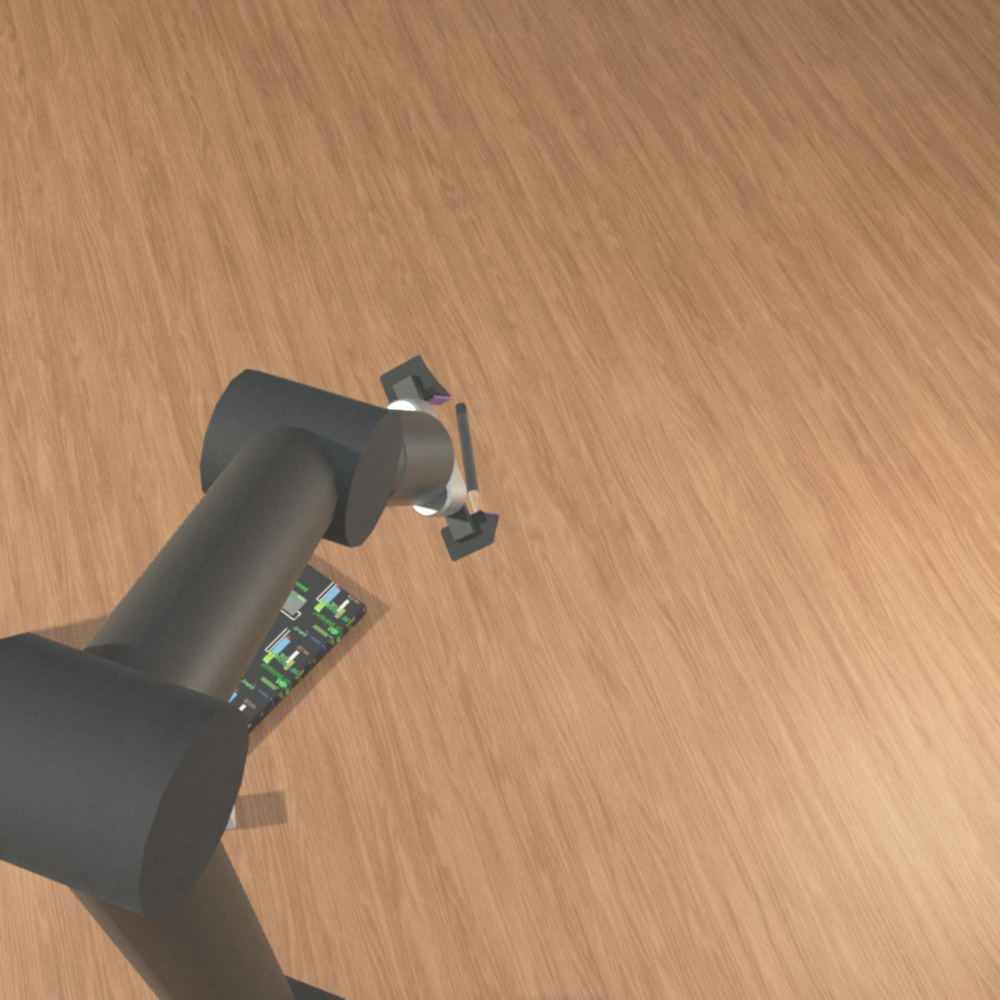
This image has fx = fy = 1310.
The depth of the pencil at pixel (467, 454) is one hundred seven centimetres.
The depth of the point at (282, 675) is one hundred twenty-nine centimetres.
Of the pair the point at (77, 630) and the point at (435, 396), the one farther out is the point at (77, 630).
